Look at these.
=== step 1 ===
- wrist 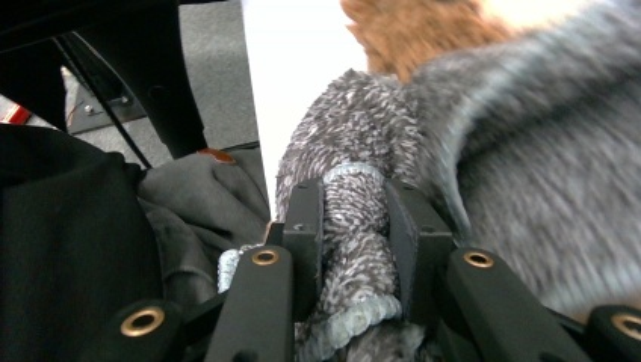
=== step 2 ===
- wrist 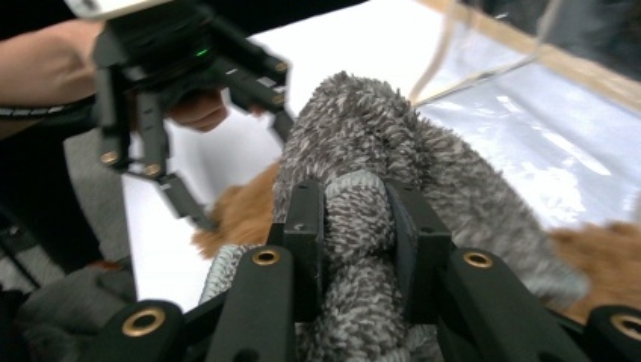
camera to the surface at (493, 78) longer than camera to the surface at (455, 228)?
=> Yep
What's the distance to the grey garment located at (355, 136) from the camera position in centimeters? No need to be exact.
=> 12 centimeters
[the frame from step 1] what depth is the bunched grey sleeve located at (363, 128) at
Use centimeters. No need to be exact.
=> 13 centimeters
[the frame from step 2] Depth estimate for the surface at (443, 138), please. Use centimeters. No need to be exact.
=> 13 centimeters
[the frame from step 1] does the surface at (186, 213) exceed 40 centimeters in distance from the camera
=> Nope
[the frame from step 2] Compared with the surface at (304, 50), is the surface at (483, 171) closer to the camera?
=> Yep
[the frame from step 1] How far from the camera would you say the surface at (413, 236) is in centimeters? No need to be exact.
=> 8 centimeters
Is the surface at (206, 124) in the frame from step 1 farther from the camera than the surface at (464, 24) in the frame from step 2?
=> Yep
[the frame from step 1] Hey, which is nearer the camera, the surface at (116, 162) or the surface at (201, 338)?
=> The surface at (201, 338)
